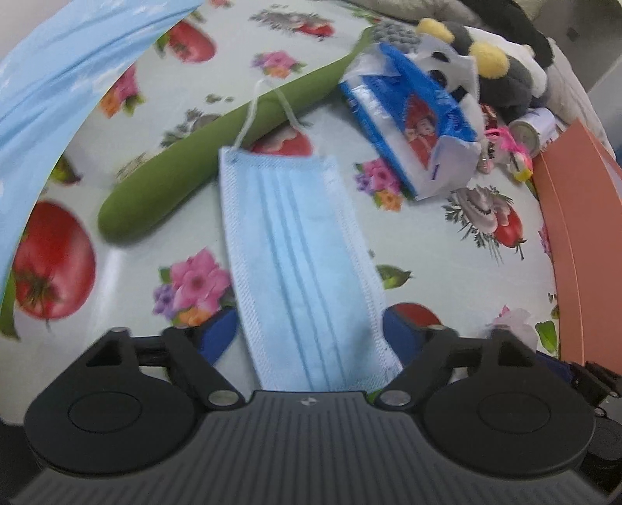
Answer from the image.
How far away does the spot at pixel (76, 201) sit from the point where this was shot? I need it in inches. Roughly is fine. 5 inches
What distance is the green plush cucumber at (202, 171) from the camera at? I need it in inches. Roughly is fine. 7 inches
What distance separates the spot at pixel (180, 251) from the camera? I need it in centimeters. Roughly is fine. 17 centimeters
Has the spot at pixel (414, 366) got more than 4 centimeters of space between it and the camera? yes
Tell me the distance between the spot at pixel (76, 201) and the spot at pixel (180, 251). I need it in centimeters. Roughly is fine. 8 centimeters
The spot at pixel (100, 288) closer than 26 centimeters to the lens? yes
